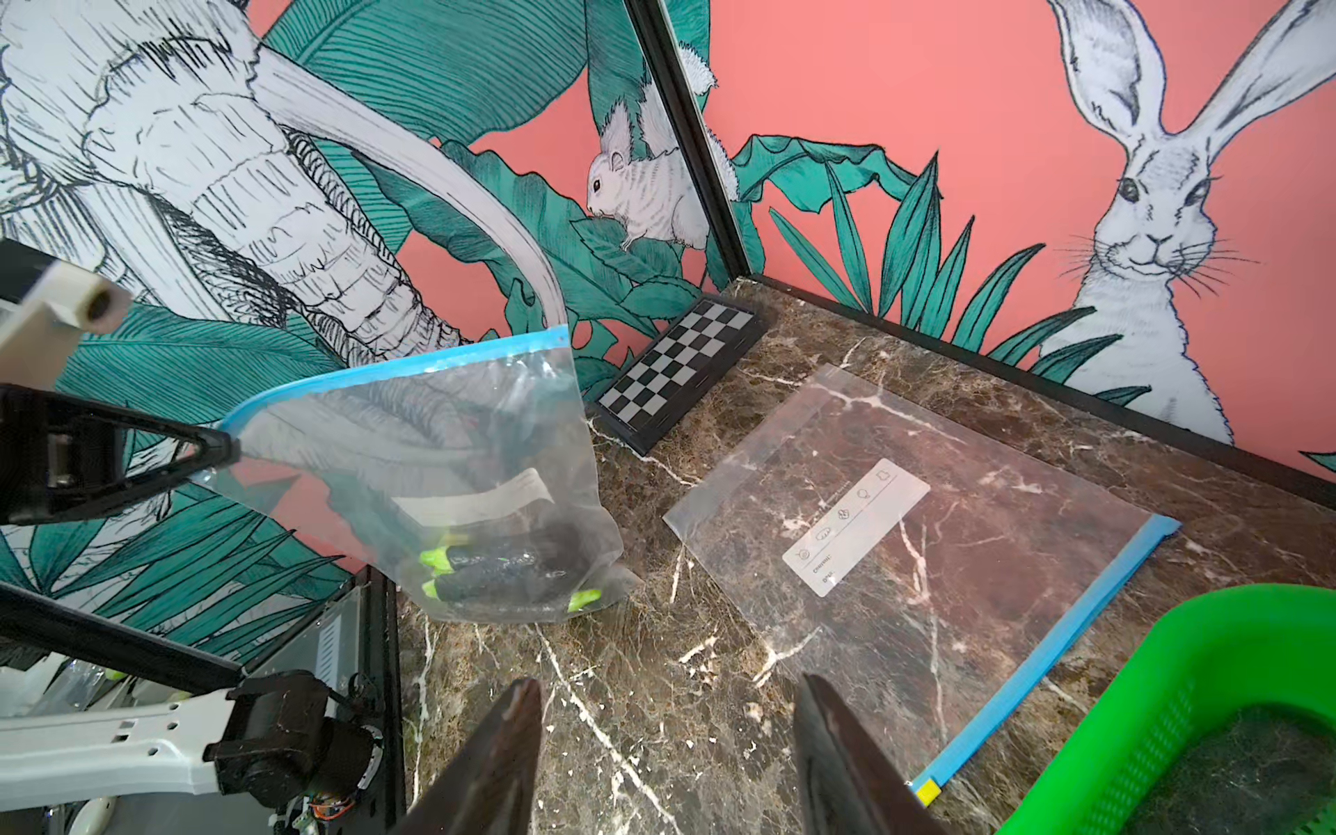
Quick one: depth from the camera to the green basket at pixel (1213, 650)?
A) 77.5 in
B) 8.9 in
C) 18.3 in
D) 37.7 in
B
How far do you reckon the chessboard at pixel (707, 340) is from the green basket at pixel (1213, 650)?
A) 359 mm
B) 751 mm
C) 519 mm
C
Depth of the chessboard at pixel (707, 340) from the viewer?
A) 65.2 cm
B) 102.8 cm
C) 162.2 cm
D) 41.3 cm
A
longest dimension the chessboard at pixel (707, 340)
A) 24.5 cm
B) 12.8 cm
A
